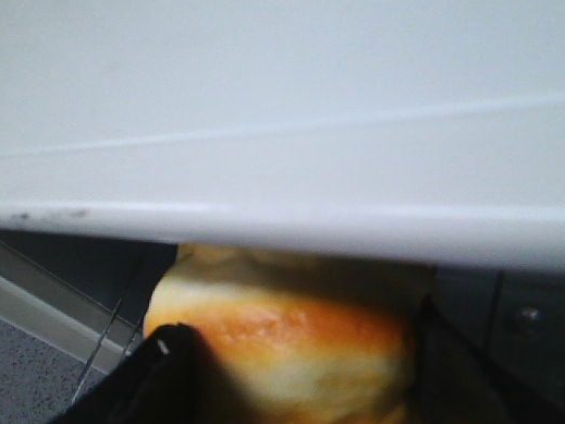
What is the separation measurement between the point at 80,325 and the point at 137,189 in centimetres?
21.4

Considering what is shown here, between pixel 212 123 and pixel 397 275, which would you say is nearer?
pixel 212 123

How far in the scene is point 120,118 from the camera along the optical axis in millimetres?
86

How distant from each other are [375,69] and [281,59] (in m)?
0.016

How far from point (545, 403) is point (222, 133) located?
6.1 centimetres

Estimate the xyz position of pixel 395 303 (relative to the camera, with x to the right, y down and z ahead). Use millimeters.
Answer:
(22, 17, 102)

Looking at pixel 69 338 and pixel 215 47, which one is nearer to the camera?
pixel 215 47

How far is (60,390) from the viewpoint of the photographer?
1.221 feet

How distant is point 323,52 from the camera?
0.068 m

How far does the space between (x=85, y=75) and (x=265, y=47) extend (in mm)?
46

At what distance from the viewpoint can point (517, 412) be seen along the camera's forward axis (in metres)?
0.076

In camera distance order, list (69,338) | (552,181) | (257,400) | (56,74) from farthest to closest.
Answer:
(69,338), (56,74), (257,400), (552,181)

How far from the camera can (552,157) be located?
0.140 feet

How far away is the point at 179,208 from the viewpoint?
0.065 m

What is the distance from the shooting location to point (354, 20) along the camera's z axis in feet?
0.228

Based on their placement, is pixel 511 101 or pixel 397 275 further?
pixel 397 275

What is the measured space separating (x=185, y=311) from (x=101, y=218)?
0.110 feet

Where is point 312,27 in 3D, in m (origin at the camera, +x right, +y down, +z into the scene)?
(0.004, -0.025, 0.074)

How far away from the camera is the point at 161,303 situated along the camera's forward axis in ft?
0.352

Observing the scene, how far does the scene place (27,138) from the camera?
101mm

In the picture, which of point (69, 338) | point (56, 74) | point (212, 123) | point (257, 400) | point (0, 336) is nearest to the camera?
point (212, 123)

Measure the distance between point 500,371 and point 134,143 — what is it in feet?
0.225

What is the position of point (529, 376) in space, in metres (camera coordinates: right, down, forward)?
(0.094, 0.062, 0.203)
